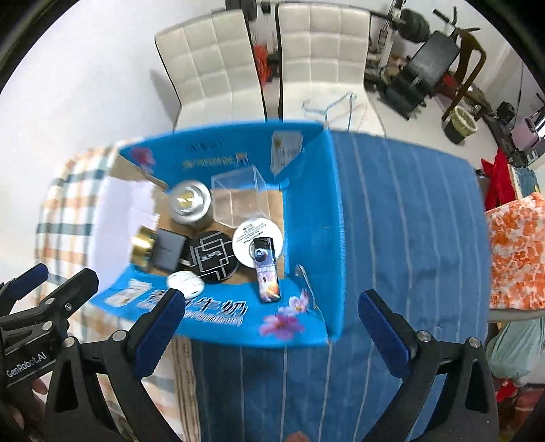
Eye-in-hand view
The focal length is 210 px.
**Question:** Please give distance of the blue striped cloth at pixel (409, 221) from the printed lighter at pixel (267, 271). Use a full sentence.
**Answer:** A straight line from the blue striped cloth at pixel (409, 221) to the printed lighter at pixel (267, 271) would be 25.6 centimetres long.

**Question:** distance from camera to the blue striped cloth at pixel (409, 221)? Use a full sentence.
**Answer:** From the viewpoint of this photo, the blue striped cloth at pixel (409, 221) is 30.3 centimetres away.

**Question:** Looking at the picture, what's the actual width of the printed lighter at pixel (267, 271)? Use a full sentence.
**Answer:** From the image, the width of the printed lighter at pixel (267, 271) is estimated at 2.6 centimetres.

